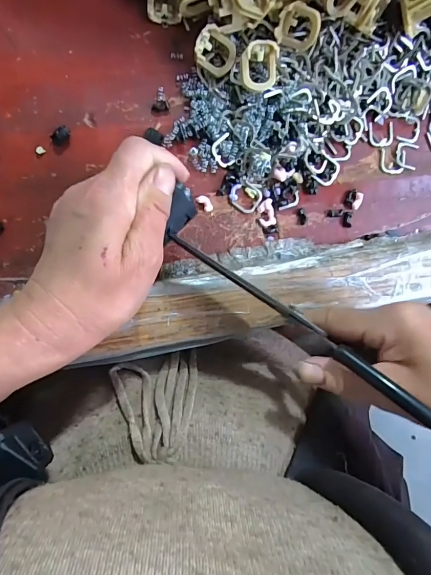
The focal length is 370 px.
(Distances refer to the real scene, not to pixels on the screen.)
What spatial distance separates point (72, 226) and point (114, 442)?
0.418 feet

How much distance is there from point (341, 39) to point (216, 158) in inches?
4.29

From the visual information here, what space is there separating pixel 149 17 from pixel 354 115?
14.7 cm

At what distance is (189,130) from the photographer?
0.770 feet

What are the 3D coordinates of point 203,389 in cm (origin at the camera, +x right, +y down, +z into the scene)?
(-0.8, 6.8, 24.5)

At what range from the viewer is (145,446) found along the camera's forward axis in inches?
8.19

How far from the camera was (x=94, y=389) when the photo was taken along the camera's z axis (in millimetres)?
246

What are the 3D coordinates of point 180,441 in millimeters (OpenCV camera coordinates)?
(-20, 89, 210)

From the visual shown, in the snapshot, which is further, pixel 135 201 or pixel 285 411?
pixel 285 411

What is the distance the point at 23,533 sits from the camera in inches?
4.35

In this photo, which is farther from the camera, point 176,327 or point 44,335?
point 176,327

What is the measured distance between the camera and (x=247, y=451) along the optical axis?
8.66 inches

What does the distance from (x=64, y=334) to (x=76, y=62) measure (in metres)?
0.171

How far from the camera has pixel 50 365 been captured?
168 millimetres

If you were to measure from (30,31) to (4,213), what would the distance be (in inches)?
4.35

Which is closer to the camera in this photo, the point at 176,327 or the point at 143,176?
the point at 143,176

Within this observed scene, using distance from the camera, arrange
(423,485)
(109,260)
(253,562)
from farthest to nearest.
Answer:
1. (423,485)
2. (109,260)
3. (253,562)

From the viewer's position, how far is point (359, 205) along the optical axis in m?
0.261

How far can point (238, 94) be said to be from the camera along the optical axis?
0.230 m

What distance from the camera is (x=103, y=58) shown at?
0.227m

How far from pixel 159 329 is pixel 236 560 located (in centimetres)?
14.2

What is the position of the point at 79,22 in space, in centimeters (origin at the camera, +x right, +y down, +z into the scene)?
(-8.3, -16.2, 22.3)

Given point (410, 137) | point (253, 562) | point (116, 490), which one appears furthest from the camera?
point (410, 137)
